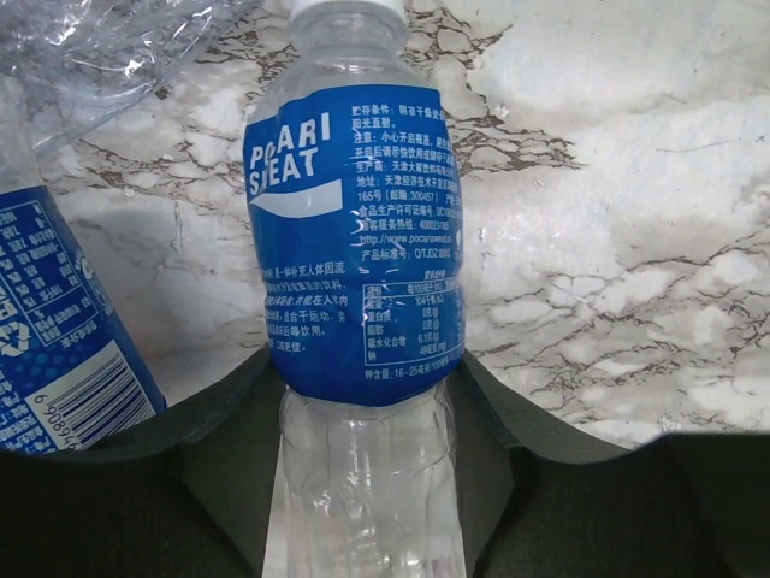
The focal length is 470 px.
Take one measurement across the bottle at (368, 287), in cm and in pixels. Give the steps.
True size ≈ 4.8 cm
Edges: (267, 290), (460, 286)
Apparent size = √((460 - 267)² + (290 - 286)²) = 193 px
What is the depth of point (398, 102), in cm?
10.5
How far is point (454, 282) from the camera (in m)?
0.119
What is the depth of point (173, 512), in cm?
6.8
